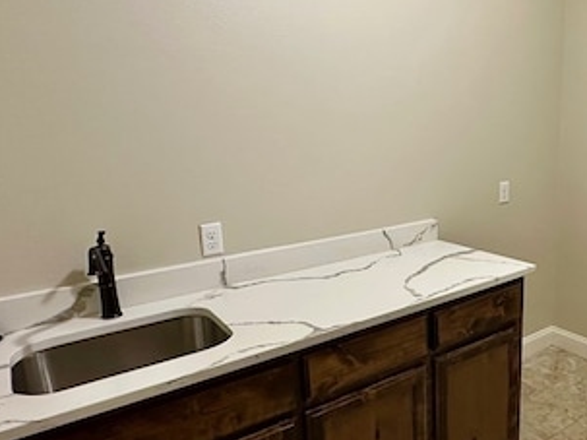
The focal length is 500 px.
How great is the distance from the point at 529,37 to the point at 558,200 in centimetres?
98

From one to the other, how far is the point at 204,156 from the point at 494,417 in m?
1.51

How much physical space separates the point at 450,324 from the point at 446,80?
1200 mm

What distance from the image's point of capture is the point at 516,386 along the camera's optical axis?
1.91m

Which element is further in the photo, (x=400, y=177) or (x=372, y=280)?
(x=400, y=177)

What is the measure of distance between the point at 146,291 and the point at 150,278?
0.15 feet

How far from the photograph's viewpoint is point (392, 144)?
7.18 feet

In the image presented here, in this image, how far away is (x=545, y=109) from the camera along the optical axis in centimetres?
263

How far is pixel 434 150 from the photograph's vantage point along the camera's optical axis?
230cm

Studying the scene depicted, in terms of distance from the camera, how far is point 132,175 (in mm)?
1784

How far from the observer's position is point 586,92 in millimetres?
2518

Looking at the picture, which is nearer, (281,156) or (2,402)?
(2,402)

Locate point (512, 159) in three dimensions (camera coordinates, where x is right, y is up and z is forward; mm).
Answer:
(1218, 334, 2556)

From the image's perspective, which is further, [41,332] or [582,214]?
[582,214]

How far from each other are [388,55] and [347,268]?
0.93 m

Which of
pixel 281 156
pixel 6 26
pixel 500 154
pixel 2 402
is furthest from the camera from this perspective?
pixel 500 154

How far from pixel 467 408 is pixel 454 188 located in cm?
106

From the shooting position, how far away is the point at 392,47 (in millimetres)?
2119

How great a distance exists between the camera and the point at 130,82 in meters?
1.74

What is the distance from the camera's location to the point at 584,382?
251 centimetres

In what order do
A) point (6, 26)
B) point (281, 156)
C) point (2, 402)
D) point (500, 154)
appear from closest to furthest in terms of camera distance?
point (2, 402)
point (6, 26)
point (281, 156)
point (500, 154)

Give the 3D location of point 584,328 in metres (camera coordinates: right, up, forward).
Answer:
(1.79, -0.67, 2.74)

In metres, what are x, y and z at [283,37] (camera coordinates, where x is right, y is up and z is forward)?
(-0.01, 0.67, 1.92)
